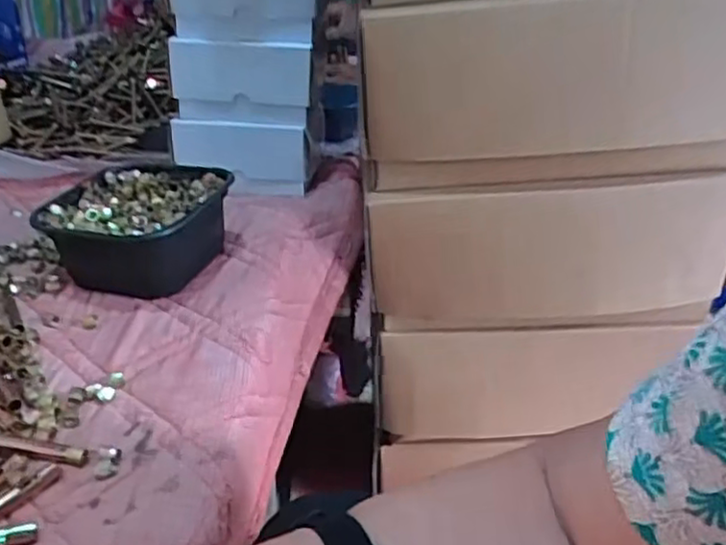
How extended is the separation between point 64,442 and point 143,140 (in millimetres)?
686

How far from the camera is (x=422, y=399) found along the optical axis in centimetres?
86.3

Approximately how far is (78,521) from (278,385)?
226 mm

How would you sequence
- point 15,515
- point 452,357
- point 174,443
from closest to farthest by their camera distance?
point 15,515
point 174,443
point 452,357

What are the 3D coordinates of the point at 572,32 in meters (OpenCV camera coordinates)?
(0.201, -0.231, 0.709)

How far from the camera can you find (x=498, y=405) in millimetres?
866

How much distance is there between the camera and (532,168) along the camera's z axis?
0.739 metres

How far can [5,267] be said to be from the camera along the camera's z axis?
699 mm

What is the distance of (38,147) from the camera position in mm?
1060

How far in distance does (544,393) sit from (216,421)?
1.597 feet

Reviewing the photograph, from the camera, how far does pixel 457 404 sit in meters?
0.866

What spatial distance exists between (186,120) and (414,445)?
499 millimetres

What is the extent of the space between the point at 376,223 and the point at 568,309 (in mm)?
228

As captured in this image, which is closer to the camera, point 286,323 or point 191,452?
point 191,452

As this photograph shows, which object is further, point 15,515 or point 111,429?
point 111,429

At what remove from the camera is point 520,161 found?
0.734 metres

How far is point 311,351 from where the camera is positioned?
710 millimetres

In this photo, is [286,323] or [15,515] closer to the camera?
[15,515]

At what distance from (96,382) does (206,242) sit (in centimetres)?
20.1

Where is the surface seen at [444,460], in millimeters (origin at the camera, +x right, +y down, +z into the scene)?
(104, 245, 914)

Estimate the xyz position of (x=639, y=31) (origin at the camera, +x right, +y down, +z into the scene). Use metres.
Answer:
(0.262, -0.230, 0.709)

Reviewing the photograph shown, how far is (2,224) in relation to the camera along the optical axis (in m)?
0.805

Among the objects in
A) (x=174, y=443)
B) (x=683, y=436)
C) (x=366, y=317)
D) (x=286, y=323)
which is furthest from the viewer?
(x=366, y=317)
